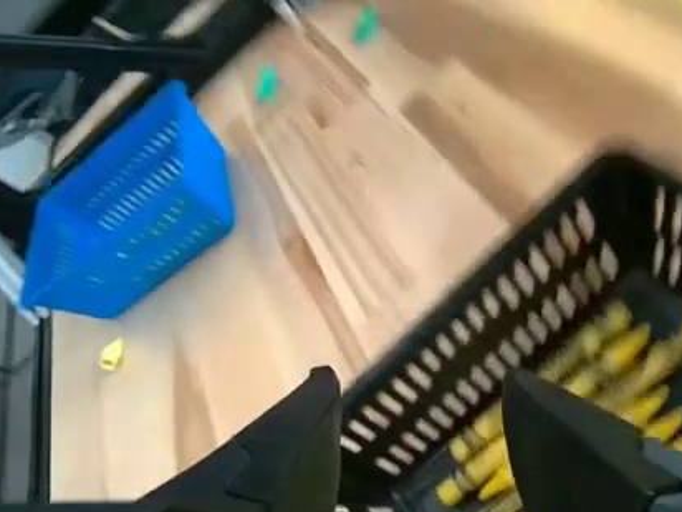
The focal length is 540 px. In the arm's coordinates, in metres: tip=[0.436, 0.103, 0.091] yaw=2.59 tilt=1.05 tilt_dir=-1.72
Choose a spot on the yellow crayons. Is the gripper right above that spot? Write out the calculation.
Yellow crayons: at (621, 352)
Spot straight below the gripper: (577, 485)
Offset right in the picture ≈ 0.025 m
Offset up in the picture ≈ 0.040 m
Picture right, in the arm's axes = (cos(yaw), sin(yaw)) = (cos(2.59), sin(2.59)) = (-0.852, 0.524)
Picture up, in the arm's axes = (-sin(yaw), cos(yaw)) = (-0.524, -0.852)
Move = offset right × picture right + offset up × picture up = 0.025 × (-0.852, 0.524) + 0.040 × (-0.524, -0.852) = (-0.042, -0.021) m
Target = tip + move = (0.436, 0.103) + (-0.042, -0.021) = (0.394, 0.082) m
Length of the move = √((-0.042)² + (-0.021)²) = 0.047 m
Lined up (within 0.02 m)? 0.047 ≥ 0.02, so no
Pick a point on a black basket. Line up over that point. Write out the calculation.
Black basket: at (504, 358)
Spot straight below the gripper: (577, 485)
Offset right in the picture ≈ -0.012 m
Offset up in the picture ≈ 0.042 m
Picture right, in the arm's axes = (cos(yaw), sin(yaw)) = (cos(2.59), sin(2.59)) = (-0.852, 0.524)
Picture up, in the arm's axes = (-sin(yaw), cos(yaw)) = (-0.524, -0.852)
Move = offset right × picture right + offset up × picture up = -0.012 × (-0.852, 0.524) + 0.042 × (-0.524, -0.852) = (-0.012, -0.042) m
Target = tip + move = (0.436, 0.103) + (-0.012, -0.042) = (0.424, 0.061) m
Length of the move = √((-0.012)² + (-0.042)²) = 0.044 m
Lined up before moving (within 0.02 m)? 0.044 ≥ 0.02, so no
